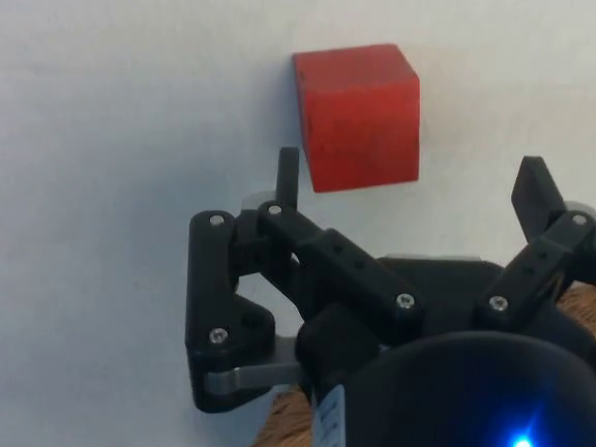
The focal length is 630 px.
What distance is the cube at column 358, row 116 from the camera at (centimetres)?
25.9 centimeters
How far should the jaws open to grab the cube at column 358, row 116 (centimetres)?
4.9 centimeters
